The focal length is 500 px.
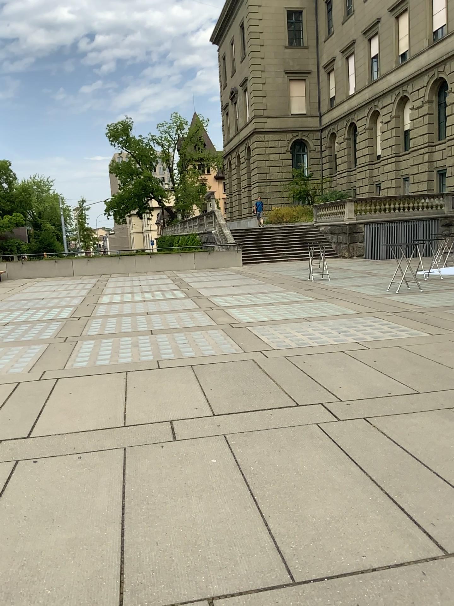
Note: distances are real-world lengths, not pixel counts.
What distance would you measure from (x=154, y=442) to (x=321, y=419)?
1.35 metres

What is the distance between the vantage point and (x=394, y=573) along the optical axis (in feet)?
7.32

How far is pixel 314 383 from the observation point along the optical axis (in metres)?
4.94

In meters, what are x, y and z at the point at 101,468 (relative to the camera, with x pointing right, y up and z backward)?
(-0.84, -1.11, -3.35)

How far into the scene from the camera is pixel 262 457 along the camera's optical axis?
3.42 m

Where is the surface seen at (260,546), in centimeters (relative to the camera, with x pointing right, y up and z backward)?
(16, -119, -244)

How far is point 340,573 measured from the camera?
2.23 m

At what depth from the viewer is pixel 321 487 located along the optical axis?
9.75 ft

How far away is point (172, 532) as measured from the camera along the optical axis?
8.50ft

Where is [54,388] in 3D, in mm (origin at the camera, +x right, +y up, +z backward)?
(-1716, -859, -4977)

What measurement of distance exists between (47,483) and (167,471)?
0.76m

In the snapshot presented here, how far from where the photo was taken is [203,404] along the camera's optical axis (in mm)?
4477

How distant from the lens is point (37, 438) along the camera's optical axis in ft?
12.7

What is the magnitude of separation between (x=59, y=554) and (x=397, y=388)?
3303mm

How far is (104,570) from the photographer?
2316 millimetres

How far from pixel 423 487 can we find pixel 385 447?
0.56m
